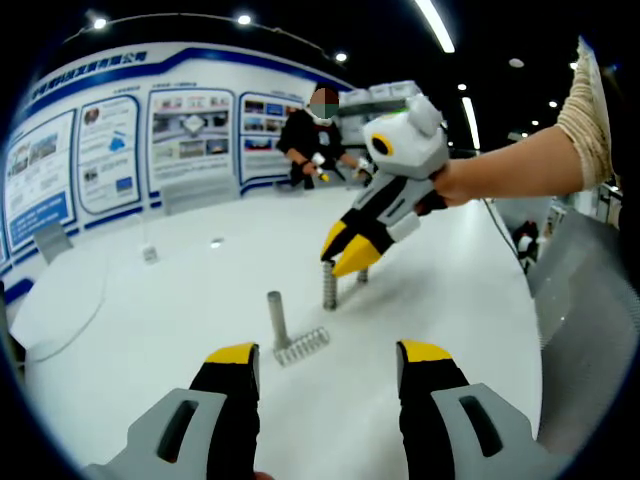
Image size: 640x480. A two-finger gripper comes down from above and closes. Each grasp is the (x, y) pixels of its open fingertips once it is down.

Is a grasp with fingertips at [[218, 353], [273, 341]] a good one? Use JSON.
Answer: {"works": false, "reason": "misses"}

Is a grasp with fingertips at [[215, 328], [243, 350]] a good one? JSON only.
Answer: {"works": false, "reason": "misses"}

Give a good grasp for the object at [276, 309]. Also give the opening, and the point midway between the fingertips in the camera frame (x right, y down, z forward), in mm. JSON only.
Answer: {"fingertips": [[263, 336], [301, 318]], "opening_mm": 38, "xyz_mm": [-35, 69, 167]}

